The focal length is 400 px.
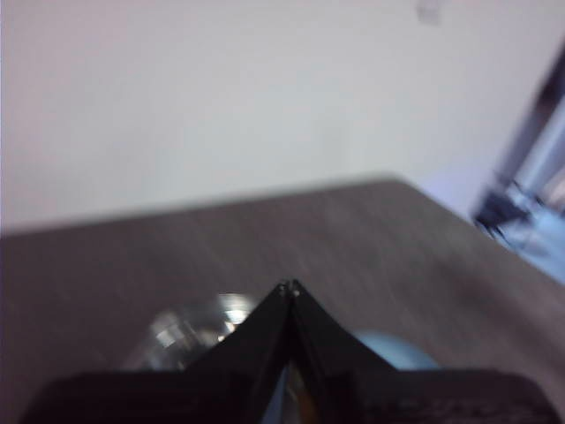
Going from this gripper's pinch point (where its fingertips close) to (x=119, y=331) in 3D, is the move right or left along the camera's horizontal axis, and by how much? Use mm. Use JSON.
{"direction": "left", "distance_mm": 240}

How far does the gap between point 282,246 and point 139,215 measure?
0.29 m

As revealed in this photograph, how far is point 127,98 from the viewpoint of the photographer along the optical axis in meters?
0.70

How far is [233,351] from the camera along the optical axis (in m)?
0.09

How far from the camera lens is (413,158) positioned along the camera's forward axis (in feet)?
3.82

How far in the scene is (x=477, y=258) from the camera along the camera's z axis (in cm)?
91.9

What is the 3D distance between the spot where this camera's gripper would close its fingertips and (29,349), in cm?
53.8

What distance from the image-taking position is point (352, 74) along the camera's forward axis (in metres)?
0.89

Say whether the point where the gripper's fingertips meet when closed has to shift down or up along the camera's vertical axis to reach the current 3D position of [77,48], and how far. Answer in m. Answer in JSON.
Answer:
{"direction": "up", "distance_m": 0.280}

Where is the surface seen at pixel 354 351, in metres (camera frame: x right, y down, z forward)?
(0.014, 0.030, 0.086)

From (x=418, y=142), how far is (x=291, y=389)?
85.0cm

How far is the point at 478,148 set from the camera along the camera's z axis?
4.200ft

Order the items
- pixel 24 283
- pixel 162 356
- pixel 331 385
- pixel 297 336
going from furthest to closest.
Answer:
1. pixel 24 283
2. pixel 162 356
3. pixel 297 336
4. pixel 331 385

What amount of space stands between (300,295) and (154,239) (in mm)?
672

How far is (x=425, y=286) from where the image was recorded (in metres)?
0.79

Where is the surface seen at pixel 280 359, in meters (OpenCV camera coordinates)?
(-0.002, 0.040, 0.108)

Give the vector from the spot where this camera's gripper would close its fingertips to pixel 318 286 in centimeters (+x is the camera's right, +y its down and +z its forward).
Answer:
(5.3, 10.8, 59.5)

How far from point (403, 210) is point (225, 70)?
56.0 centimetres

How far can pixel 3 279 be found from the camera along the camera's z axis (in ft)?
1.97

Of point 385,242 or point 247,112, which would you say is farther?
point 385,242

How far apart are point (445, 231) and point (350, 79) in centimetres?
43.2

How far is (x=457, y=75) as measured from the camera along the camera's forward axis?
41.09 inches

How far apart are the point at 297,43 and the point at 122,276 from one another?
0.54 m

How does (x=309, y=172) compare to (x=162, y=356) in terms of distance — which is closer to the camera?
(x=162, y=356)

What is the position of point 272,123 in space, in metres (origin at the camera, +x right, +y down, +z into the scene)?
(-0.036, -0.194, 0.869)

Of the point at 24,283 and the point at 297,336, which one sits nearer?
the point at 297,336

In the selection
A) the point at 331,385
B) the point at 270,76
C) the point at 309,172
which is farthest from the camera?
the point at 309,172
